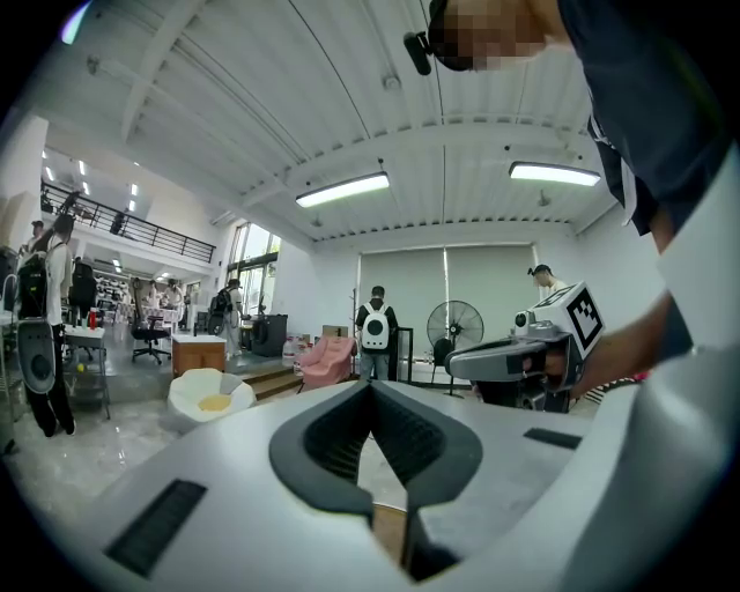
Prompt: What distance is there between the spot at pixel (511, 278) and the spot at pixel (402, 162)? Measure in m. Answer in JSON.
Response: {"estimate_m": 2.83}

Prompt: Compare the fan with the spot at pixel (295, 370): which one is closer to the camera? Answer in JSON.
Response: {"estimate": "fan"}

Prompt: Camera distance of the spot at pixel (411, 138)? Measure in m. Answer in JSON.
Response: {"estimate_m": 1.34}

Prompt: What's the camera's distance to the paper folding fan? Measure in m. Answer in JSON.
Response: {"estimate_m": null}

